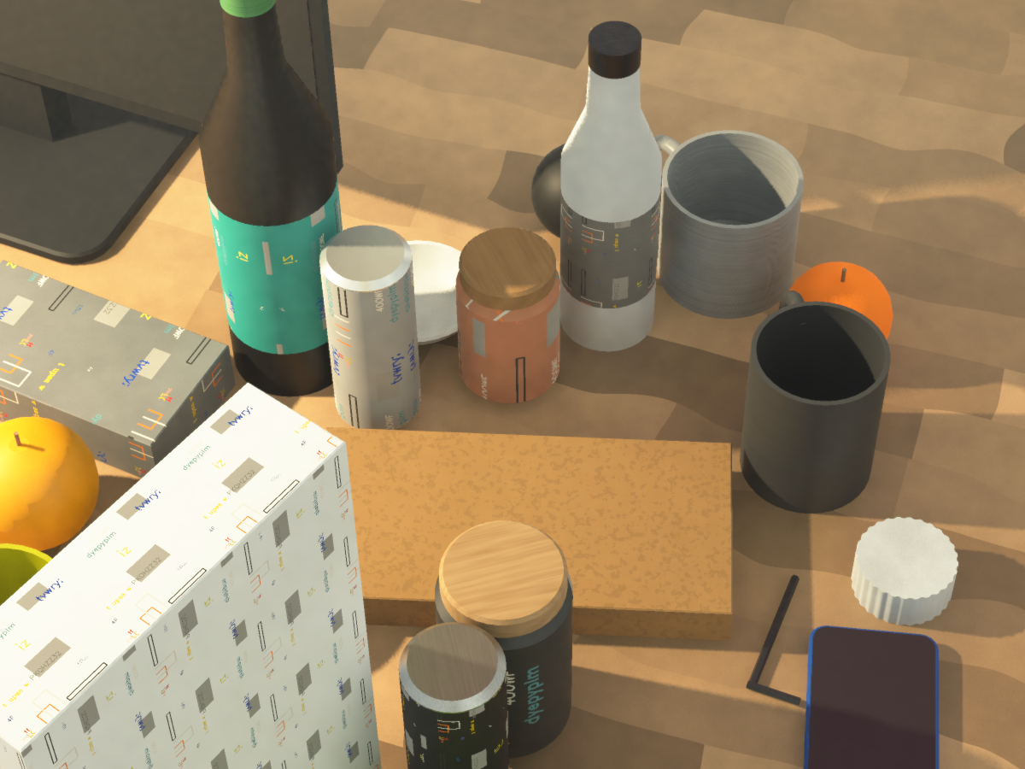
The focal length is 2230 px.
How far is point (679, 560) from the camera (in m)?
1.266
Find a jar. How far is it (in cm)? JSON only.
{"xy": [508, 315], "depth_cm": 131.4}
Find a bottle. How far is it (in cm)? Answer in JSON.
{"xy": [610, 202], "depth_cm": 130.6}
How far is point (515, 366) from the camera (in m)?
1.345
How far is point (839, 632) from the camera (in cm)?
125.5
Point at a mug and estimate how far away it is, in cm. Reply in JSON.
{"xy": [728, 195], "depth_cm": 145.7}
